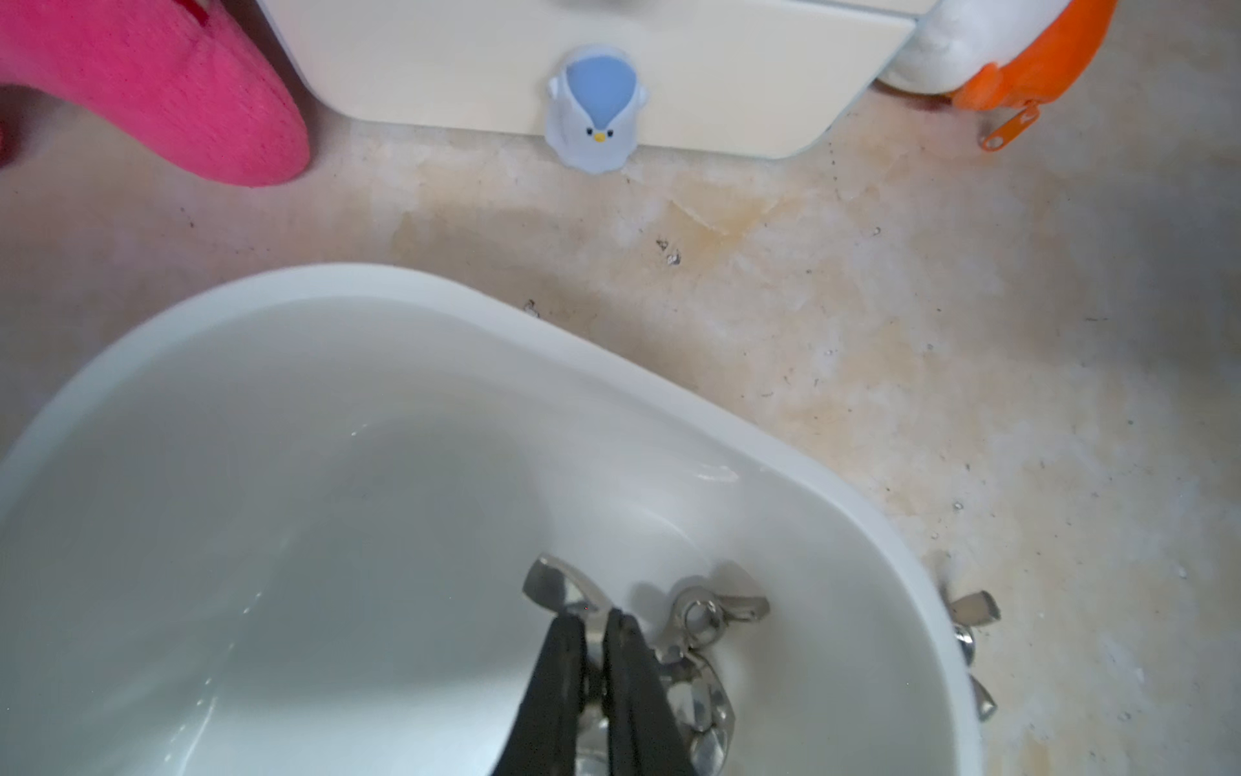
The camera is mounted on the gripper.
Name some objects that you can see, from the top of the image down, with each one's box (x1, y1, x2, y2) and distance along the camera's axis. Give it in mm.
1. pink plush toy: [0, 0, 310, 186], 100 mm
2. blue penguin figurine: [545, 46, 648, 174], 117 mm

